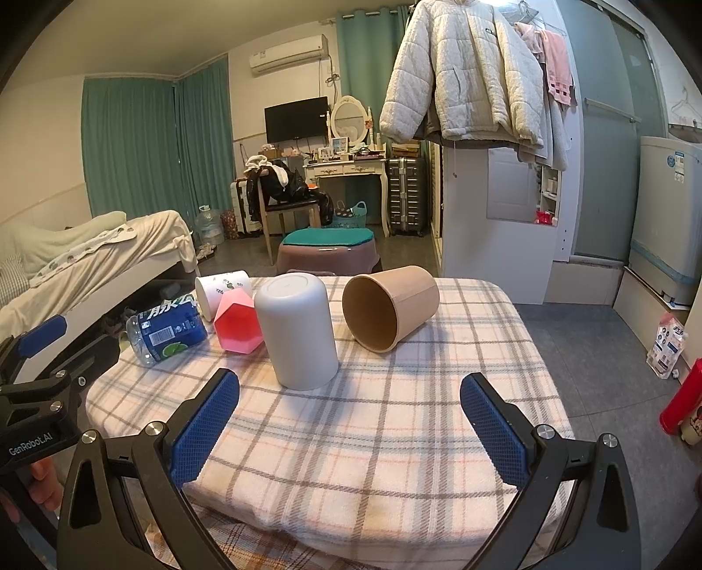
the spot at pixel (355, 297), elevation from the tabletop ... 0.046 m
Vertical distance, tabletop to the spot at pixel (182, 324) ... 0.043 m
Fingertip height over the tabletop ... 0.110 m
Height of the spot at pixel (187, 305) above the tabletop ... 0.061 m
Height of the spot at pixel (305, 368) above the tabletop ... 0.027 m
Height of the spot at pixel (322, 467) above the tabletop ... 0.000 m
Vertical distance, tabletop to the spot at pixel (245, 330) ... 0.030 m
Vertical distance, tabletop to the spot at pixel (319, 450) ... 0.000 m
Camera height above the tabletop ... 0.203 m
